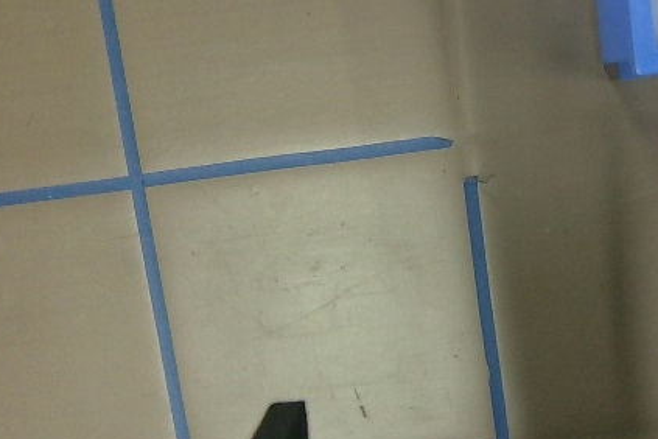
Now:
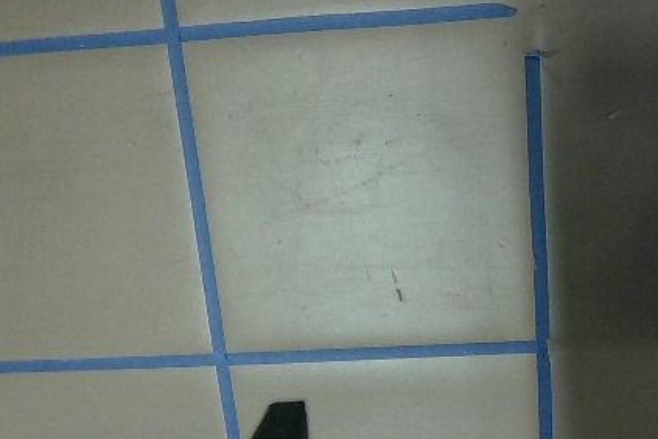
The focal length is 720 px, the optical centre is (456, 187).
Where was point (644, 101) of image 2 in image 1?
[575, 215]
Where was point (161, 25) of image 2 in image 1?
[125, 173]
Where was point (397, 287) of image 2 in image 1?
[360, 404]
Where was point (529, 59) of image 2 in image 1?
[468, 185]
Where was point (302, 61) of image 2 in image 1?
[260, 198]
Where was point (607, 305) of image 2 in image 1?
[559, 406]
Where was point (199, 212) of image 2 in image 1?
[166, 345]
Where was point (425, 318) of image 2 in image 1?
[388, 432]
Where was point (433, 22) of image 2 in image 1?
[378, 156]
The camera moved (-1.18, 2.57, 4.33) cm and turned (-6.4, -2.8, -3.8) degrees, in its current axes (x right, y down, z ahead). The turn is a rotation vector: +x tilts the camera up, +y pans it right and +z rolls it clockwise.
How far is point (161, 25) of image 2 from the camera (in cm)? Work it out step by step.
In image 1: (125, 173)
Lens distortion: small
Corrected for the turn = (125, 173) rotated by (6.4, 2.8, 3.8) degrees = (168, 73)
Disparity in y = 73 - 25 = 48 px
Pixels from centre = 73 - 187 = -114 px
Depth = (focal length * move down - pixels from centre * move ahead) / disparity = (720 * 2.57 - (-114) * 4.33) / 48 = (1850.4 - (-493.62)) / 48 = 2344.02 / 48 = 48.8 cm
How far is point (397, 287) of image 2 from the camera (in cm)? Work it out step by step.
In image 1: (360, 404)
Lens distortion: small
Corrected for the turn = (360, 404) rotated by (6.4, 2.8, 3.8) degrees = (387, 312)
Disparity in y = 312 - 287 = 25 px
Pixels from centre = 312 - 187 = 125 px
Depth = (focal length * move down - pixels from centre * move ahead) / disparity = (720 * 2.57 - 125 * 4.33) / 25 = (1850.4 - 541.25) / 25 = 1309.15 / 25 = 52.4 cm
